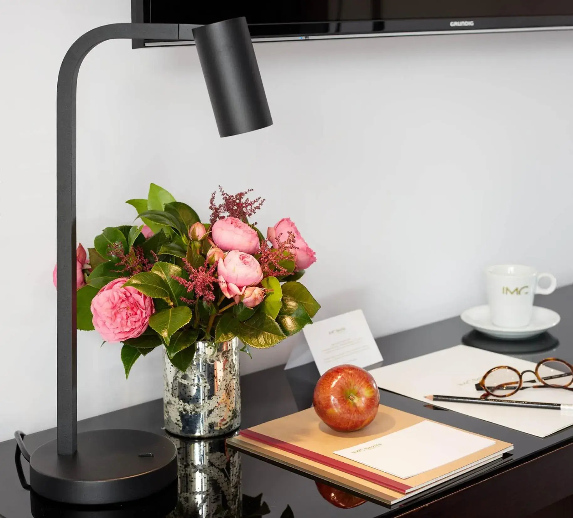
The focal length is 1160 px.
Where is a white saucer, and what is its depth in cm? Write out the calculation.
Pixel: (509, 333)
Edges: (461, 318), (556, 324)
Size in pixels = √((556 − 461)² + (324 − 318)²) = 95 px
True size ≈ 14.2 cm
Depth = focal length × true size / size in pixels = 1160 × 14.2 / 95 = 173.4 cm
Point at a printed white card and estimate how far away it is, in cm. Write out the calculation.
Pixel: (416, 449)
Edges: (336, 454), (494, 441)
Size in pixels = √((494 − 336)² + (454 − 441)²) = 159 px
True size ≈ 17.4 cm
Depth = focal length × true size / size in pixels = 1160 × 17.4 / 159 = 126.9 cm
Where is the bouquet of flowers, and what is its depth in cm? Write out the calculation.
Pixel: (194, 280)
Edges: (54, 282), (304, 273)
Size in pixels = √((304 − 54)² + (282 − 273)²) = 250 px
True size ≈ 27.6 cm
Depth = focal length × true size / size in pixels = 1160 × 27.6 / 250 = 128.1 cm
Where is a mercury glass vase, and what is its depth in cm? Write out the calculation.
Pixel: (203, 391)
Edges: (185, 436), (235, 337)
Size in pixels = √((235 − 185)² + (436 − 337)²) = 111 px
True size ≈ 12.8 cm
Depth = focal length × true size / size in pixels = 1160 × 12.8 / 111 = 133.8 cm
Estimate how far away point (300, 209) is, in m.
1.625
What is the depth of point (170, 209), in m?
1.334
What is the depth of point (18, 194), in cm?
133.8
